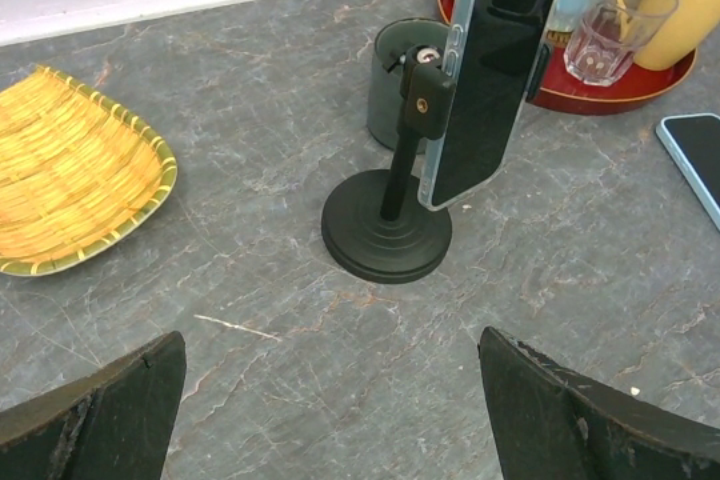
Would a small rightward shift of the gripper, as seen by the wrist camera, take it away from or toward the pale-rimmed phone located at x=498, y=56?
toward
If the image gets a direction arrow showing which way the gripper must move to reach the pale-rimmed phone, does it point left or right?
right
